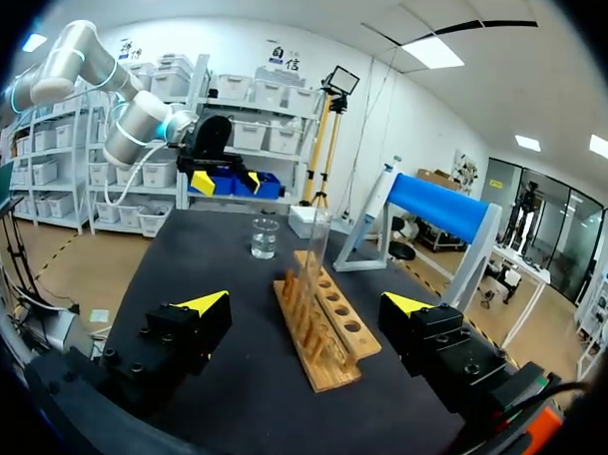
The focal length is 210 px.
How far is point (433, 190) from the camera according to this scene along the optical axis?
0.328 meters

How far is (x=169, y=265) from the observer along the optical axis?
392 mm

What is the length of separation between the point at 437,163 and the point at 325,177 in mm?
2561

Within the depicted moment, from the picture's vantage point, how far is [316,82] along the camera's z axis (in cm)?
209.3

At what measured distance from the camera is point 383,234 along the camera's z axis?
1.757 feet

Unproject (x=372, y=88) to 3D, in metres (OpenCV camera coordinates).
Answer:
(0.941, -1.900, 2.313)

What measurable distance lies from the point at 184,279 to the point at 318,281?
0.270 meters

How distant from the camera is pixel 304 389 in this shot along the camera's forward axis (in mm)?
215

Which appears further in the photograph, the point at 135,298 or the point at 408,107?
the point at 408,107

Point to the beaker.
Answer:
[265,238]

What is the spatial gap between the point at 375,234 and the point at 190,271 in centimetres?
289.6

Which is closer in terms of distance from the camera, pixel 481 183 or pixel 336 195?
pixel 336 195

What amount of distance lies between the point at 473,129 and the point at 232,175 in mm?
5070

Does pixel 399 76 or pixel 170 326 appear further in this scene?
pixel 399 76

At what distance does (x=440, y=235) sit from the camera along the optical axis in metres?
2.767

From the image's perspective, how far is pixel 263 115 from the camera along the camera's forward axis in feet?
6.467

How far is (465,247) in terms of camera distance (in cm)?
315.7

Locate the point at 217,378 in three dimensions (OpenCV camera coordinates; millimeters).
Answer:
(-112, 196, 202)
